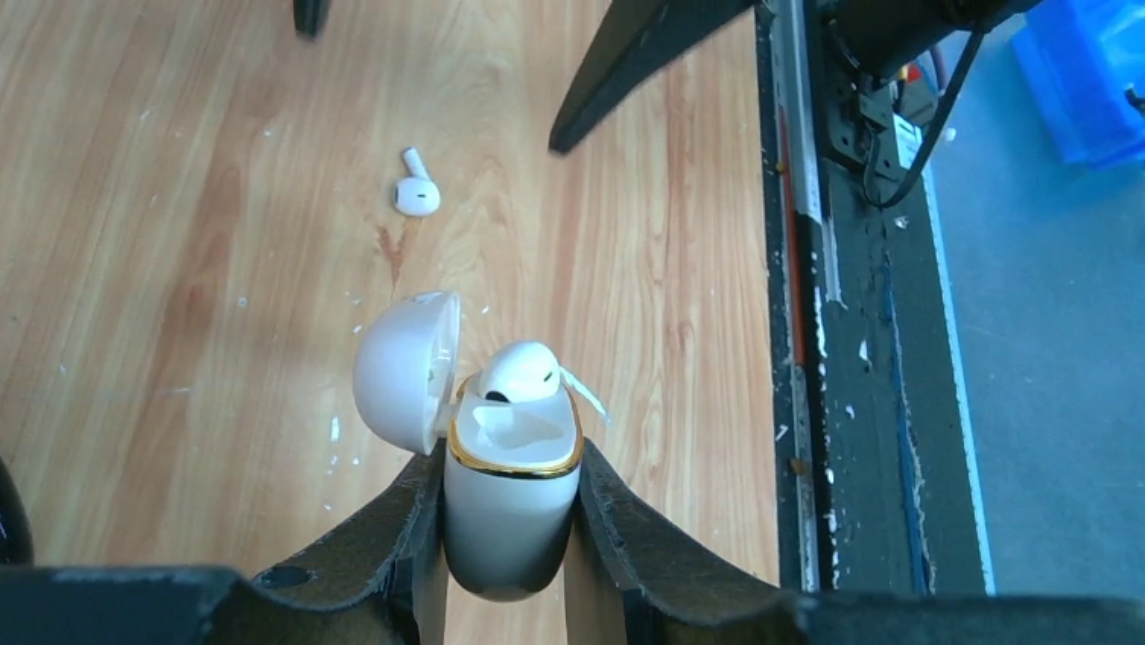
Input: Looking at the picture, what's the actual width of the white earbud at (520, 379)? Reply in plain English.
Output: The span of the white earbud at (520, 379) from edge to edge is 1.6 cm.
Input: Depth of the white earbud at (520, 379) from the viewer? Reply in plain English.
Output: Relative to the camera, the white earbud at (520, 379) sits at a depth of 12.3 cm.
